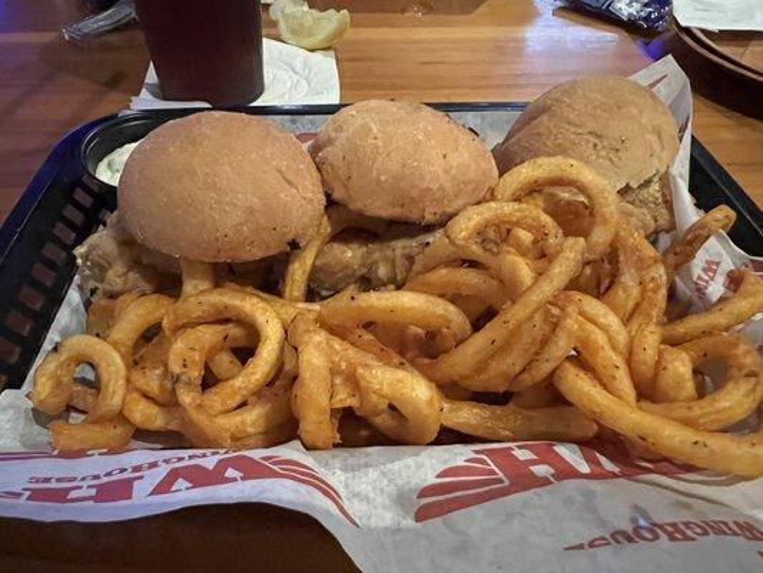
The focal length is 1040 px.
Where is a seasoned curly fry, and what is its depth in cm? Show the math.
Location: (507, 318)
Endpoints: (437, 381), (584, 248)
Apparent size = √((584 − 437)² + (381 − 248)²) = 198 px
Actual size ≈ 7.5 cm
Distance from the camera = focal length × actual size ÷ apparent size = 1040 × 7.5 ÷ 198 = 39.4 cm
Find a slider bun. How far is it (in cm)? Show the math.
Location: (221, 189)
Endpoints: (119, 186), (322, 192)
Apparent size = √((322 − 119)² + (192 − 186)²) = 203 px
Actual size ≈ 8.3 cm
Distance from the camera = focal length × actual size ÷ apparent size = 1040 × 8.3 ÷ 203 = 42.5 cm
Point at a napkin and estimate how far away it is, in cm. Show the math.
Location: (279, 79)
Endpoints: (132, 98), (338, 72)
Apparent size = √((338 − 132)² + (98 − 72)²) = 208 px
Actual size ≈ 13.2 cm
Distance from the camera = focal length × actual size ÷ apparent size = 1040 × 13.2 ÷ 208 = 66.0 cm
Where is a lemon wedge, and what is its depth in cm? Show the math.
Location: (312, 27)
Endpoints: (278, 27), (348, 26)
Apparent size = √((348 − 278)² + (27 − 26)²) = 70 px
Actual size ≈ 4.7 cm
Distance from the camera = focal length × actual size ÷ apparent size = 1040 × 4.7 ÷ 70 = 69.8 cm
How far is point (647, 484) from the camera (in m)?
0.387
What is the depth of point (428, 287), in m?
0.422
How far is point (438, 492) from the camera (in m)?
0.378
